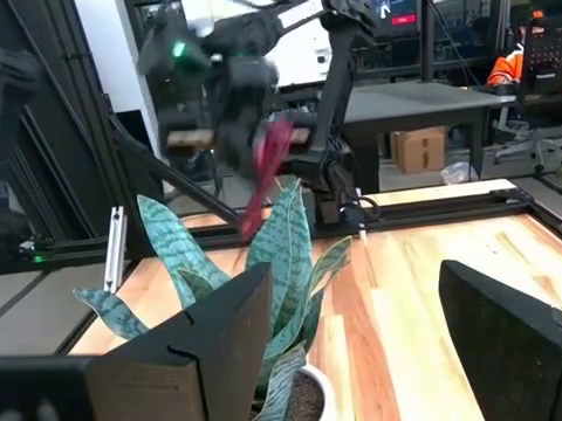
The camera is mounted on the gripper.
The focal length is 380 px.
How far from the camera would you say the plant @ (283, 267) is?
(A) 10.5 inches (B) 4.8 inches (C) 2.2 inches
A
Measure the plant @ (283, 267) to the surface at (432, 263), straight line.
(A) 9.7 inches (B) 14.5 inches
B
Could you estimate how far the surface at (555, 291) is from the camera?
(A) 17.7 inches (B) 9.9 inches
A
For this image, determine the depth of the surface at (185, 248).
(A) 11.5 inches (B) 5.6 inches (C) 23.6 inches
A
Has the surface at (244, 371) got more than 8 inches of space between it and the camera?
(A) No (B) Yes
A
